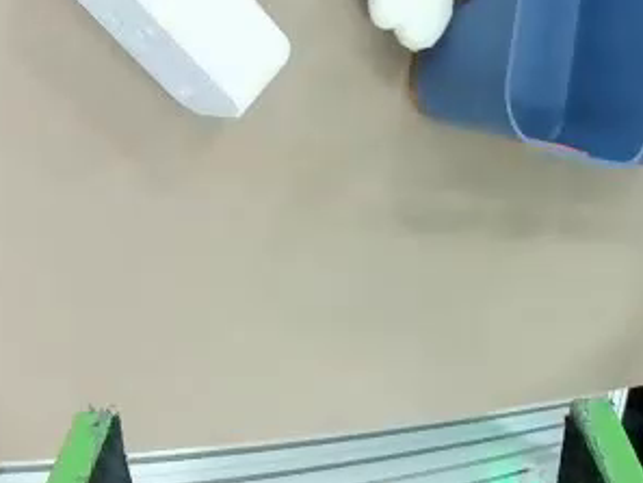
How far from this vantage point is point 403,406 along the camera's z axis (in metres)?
0.62

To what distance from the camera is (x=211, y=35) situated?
1.227 ft

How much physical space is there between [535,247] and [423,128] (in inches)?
7.26

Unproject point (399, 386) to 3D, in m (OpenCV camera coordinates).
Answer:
(0.061, 0.115, 0.611)

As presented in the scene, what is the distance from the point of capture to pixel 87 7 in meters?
0.40

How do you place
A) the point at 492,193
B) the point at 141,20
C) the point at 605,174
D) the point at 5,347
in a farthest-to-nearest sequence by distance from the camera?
the point at 605,174, the point at 492,193, the point at 5,347, the point at 141,20

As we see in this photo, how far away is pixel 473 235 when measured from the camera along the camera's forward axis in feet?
2.07

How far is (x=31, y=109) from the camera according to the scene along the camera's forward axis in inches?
15.65

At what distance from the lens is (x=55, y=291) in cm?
42.6

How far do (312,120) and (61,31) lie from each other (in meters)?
0.18

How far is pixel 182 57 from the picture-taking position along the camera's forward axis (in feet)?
1.25

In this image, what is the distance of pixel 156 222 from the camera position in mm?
458

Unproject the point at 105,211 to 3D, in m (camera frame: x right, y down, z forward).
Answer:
(-0.123, -0.017, 0.436)

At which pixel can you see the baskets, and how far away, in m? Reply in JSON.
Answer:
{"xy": [501, 9], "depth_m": 0.483}

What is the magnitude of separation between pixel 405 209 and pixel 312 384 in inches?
5.73

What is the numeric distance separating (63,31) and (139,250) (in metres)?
0.13

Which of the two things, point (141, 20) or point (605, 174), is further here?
point (605, 174)

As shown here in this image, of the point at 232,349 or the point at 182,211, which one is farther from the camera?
the point at 232,349
